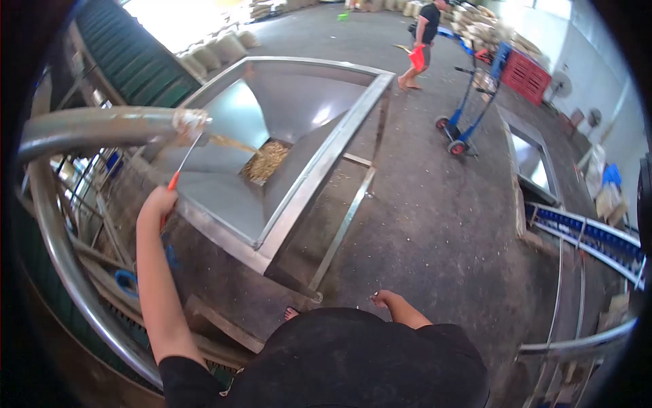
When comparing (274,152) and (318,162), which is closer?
(318,162)

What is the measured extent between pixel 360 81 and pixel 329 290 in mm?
1318

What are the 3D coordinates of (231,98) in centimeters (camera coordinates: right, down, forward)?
(-60.5, -62.2, 100.2)

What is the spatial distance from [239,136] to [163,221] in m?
0.837

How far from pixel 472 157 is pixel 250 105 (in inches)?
80.90

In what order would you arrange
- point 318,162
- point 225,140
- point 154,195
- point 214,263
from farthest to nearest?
point 214,263 > point 225,140 > point 318,162 > point 154,195

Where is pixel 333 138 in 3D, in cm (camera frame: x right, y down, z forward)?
(-0.5, -18.8, 57.7)

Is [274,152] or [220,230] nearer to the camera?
[220,230]

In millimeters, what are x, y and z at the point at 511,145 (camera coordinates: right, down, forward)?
(2196, -748, 1841)

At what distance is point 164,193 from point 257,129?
2.709ft

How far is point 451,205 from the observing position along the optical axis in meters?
1.592

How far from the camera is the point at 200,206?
1.631ft

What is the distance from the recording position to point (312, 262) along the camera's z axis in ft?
4.614

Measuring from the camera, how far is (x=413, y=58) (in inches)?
69.49

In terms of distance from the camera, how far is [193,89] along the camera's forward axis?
0.980 meters

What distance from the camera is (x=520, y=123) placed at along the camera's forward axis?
192.9 centimetres

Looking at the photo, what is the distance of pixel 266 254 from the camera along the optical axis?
0.419 m

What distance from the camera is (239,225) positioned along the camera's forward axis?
1041mm

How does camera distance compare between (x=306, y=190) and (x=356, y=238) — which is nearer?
(x=306, y=190)

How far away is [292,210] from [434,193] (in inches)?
60.89

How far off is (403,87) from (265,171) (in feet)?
6.809

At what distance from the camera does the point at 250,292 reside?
127.3 centimetres

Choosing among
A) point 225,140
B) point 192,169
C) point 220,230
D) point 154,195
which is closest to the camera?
point 154,195
